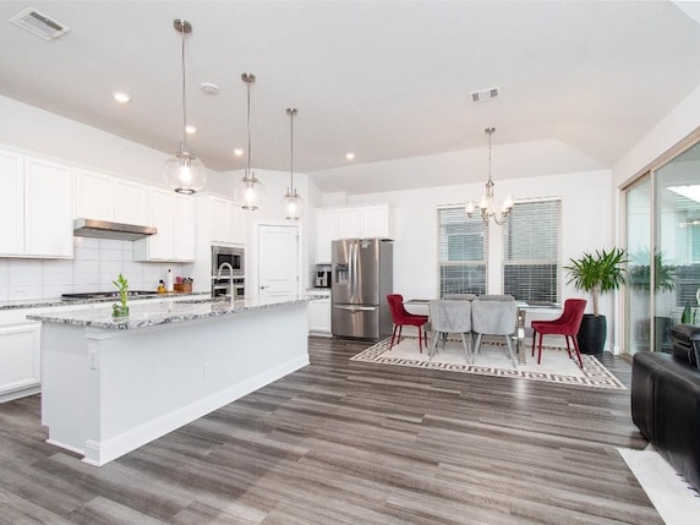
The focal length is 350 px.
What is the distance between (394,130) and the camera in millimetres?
4611

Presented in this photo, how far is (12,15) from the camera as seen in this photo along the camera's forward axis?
8.07 ft

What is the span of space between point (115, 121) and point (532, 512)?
5387 millimetres

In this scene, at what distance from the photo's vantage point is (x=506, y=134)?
186 inches

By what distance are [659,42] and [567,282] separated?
3.92 meters

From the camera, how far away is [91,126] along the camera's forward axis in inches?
173

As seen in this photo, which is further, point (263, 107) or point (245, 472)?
point (263, 107)

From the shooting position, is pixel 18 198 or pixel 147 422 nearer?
pixel 147 422

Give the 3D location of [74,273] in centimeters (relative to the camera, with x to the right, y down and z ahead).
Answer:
(-333, 13, 419)

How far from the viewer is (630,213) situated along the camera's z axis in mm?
5057

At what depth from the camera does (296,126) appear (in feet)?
14.6

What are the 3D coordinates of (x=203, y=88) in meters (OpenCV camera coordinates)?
(-1.43, -1.70, 3.43)

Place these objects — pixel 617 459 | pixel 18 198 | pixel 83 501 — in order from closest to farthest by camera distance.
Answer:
pixel 83 501
pixel 617 459
pixel 18 198

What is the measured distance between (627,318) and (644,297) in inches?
26.9

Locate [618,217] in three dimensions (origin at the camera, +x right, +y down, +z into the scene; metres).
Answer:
(3.90, -0.66, 5.24)

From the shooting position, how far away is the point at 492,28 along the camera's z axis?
8.55 feet

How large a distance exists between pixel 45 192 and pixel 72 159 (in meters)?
0.81

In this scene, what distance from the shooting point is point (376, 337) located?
6.04 meters

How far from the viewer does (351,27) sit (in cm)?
258

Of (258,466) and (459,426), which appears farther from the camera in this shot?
(459,426)

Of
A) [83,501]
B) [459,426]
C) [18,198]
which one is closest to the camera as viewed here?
[83,501]

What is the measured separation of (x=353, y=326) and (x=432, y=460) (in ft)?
12.8

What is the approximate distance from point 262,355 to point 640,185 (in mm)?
5193
